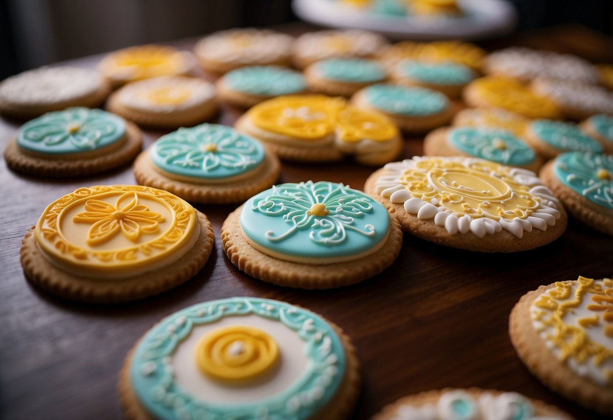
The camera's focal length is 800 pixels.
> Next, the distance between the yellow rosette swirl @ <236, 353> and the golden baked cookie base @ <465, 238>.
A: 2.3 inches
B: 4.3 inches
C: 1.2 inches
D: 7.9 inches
B
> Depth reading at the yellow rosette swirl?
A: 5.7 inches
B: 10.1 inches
B
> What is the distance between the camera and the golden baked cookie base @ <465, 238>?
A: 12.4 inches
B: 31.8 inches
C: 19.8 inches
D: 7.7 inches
A
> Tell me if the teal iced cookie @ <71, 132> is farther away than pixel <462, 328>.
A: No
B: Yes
B
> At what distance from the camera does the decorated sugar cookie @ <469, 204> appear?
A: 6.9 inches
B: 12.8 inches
B
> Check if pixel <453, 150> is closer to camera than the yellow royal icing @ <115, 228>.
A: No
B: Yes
A
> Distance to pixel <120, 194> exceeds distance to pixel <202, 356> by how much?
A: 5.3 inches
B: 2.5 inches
B
